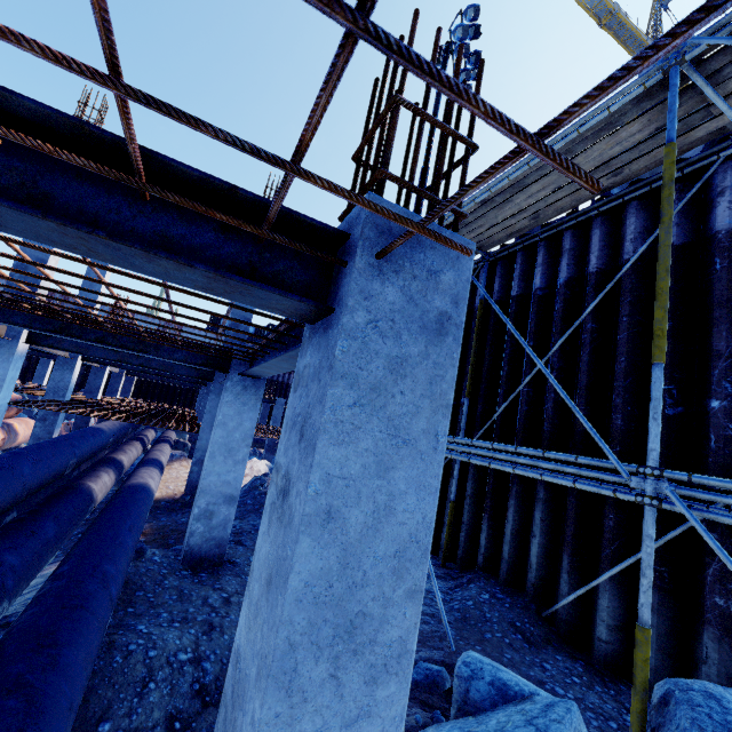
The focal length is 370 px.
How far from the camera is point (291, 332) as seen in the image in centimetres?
372

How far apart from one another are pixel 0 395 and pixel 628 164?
12964 mm

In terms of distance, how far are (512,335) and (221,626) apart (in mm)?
6129

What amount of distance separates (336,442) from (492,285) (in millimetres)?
7148

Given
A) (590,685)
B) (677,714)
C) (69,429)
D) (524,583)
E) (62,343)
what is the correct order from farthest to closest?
(69,429) → (62,343) → (524,583) → (590,685) → (677,714)

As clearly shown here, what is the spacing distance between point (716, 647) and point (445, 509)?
4095 millimetres

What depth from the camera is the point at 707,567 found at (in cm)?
361

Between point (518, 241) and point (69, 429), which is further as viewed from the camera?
point (69, 429)

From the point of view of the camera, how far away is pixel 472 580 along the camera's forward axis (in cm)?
573

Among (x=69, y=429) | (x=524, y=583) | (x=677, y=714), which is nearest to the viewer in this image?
(x=677, y=714)

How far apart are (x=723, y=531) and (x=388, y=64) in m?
4.98

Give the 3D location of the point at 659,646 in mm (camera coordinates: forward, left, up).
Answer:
(3814, -3058, -2926)

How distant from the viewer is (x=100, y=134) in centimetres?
128

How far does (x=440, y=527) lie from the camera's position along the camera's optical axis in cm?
733

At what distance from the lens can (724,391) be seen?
150 inches

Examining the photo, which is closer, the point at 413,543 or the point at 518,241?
the point at 413,543

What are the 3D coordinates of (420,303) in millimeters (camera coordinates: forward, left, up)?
(1651, -245, 281)

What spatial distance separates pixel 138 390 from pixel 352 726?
115ft

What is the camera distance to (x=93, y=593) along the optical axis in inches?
128

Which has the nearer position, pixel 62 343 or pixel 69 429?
pixel 62 343

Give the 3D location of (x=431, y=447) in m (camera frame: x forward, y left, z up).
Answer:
(1.62, -0.29, -0.36)

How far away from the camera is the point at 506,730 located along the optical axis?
2195 mm

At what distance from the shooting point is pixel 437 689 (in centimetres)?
336
